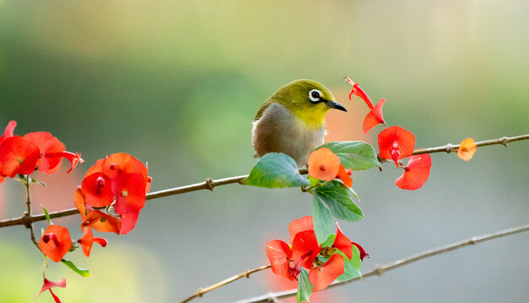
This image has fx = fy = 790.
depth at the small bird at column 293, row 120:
385 mm
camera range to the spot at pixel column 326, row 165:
220 mm
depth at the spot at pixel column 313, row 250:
233 mm
